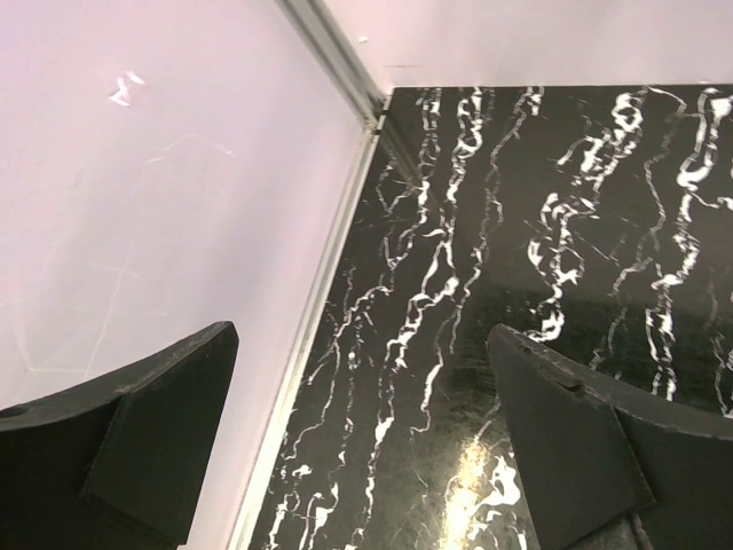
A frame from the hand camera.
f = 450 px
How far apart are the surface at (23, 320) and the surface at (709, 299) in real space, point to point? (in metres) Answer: Approximately 0.521 metres.
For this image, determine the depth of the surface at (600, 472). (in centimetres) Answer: Approximately 8.1 centimetres.
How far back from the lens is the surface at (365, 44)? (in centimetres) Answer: Approximately 50.7 centimetres.
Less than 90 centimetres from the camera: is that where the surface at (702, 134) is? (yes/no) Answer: Yes.
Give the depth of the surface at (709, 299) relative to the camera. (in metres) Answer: Approximately 0.372 metres.
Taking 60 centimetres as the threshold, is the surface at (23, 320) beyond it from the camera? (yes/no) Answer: No.
